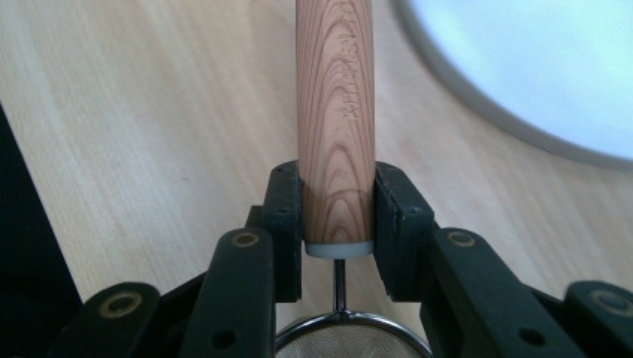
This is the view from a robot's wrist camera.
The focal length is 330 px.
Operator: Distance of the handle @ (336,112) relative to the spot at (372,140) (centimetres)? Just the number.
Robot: 1.4
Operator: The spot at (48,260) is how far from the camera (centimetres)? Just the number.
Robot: 14.8
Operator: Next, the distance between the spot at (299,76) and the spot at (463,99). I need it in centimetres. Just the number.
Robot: 7.5
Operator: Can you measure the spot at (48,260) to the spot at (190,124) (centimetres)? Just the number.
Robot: 9.1
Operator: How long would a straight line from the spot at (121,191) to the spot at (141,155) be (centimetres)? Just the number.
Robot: 1.8
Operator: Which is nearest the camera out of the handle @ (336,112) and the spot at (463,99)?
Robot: handle @ (336,112)
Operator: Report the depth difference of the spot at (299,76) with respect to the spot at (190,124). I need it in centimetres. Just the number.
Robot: -4.7
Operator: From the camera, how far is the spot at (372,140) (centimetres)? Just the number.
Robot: 9.5
